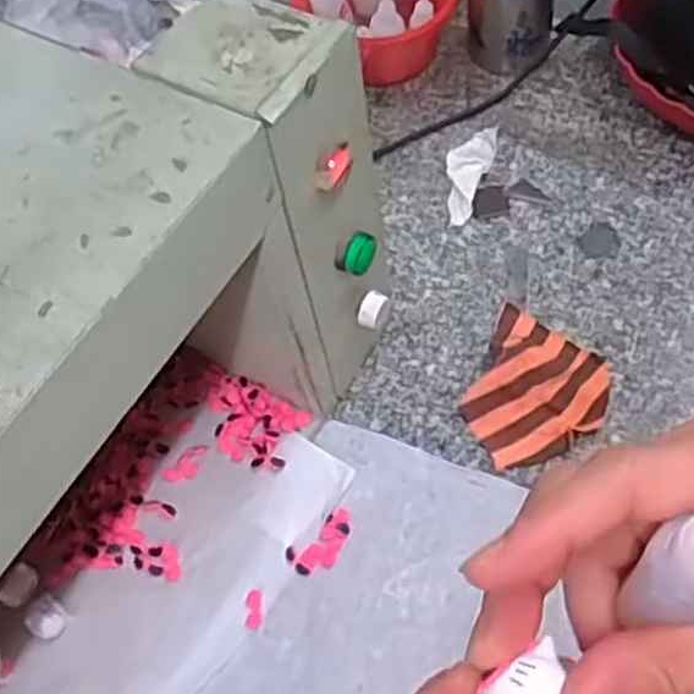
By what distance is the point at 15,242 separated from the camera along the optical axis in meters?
0.389

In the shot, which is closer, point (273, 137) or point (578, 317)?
point (273, 137)

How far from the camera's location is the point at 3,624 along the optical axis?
574 mm

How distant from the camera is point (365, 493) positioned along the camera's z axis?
61.9 cm

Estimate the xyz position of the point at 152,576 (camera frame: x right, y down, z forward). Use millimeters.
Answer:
(-127, 151, 590)

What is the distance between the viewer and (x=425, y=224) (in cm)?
74.4

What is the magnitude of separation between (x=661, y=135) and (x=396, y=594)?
477 mm

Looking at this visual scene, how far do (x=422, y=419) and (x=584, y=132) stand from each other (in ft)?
1.083

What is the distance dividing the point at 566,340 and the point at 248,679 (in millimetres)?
336

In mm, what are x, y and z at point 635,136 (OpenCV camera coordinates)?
(265, -193, 774)

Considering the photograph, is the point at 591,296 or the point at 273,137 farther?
the point at 591,296

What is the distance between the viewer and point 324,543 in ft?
1.983

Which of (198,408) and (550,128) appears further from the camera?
(550,128)

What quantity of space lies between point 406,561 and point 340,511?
0.058 m

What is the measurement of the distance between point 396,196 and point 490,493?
0.291 metres

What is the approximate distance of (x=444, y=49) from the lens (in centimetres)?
86.4

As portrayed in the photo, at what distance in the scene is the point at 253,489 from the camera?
2.023 feet

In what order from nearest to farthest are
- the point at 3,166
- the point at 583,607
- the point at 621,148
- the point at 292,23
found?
1. the point at 583,607
2. the point at 3,166
3. the point at 292,23
4. the point at 621,148

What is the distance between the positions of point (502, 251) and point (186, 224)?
38.3 cm

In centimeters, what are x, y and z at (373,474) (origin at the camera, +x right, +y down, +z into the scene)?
(1.9, 9.2, 62.5)

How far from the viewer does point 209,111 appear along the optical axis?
42.3cm

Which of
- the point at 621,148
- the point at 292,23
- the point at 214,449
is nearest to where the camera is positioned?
the point at 292,23

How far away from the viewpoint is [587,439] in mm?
622
